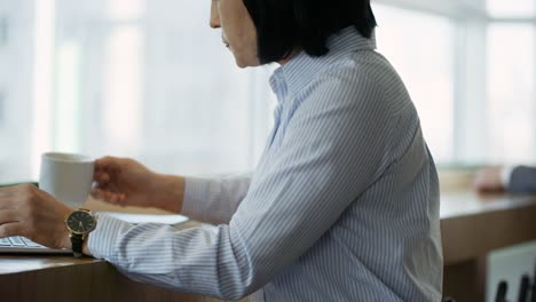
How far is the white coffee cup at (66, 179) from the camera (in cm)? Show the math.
Edge pixels: (38, 179), (92, 179)
Real size ≈ 8.6 cm
Size in the image = 92 − 38 = 54 px
Focal length ≈ 1290 px
Distance from the camera = focal length × real size / size in the image = 1290 × 8.6 / 54 = 205.4 cm
